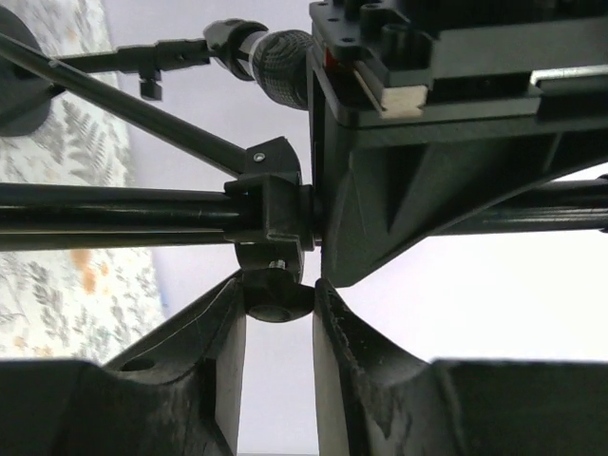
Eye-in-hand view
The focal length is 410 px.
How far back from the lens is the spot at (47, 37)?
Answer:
Relative to the camera, the spot at (47, 37) sits at a depth of 419mm.
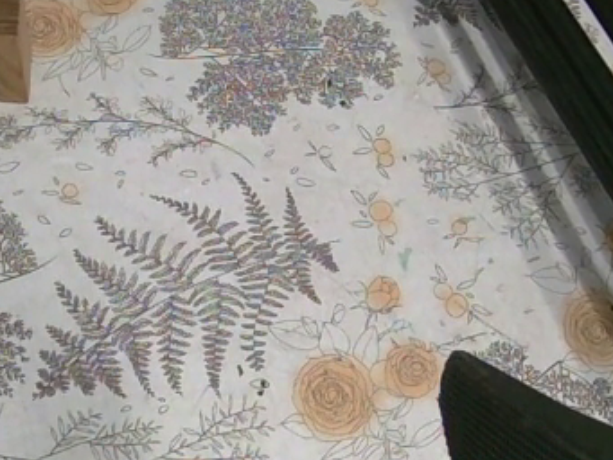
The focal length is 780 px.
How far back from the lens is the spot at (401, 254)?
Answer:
Relative to the camera, the spot at (401, 254) sits at a depth of 399mm.
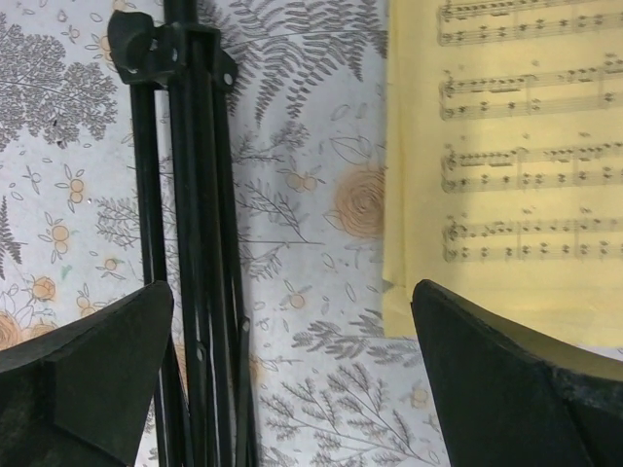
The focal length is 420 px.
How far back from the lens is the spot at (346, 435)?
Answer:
Relative to the camera, the spot at (346, 435) sits at a depth of 281mm.
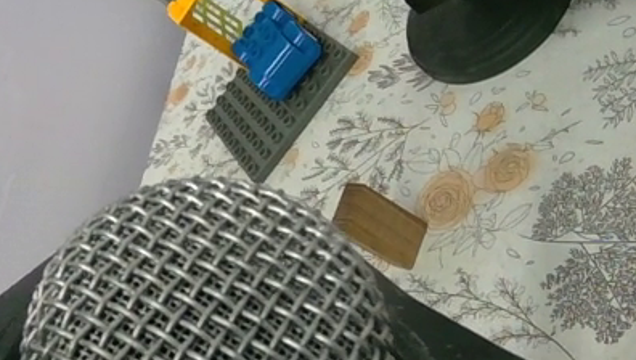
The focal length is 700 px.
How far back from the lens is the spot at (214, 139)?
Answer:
Relative to the camera, the spot at (214, 139) sits at a depth of 643mm.
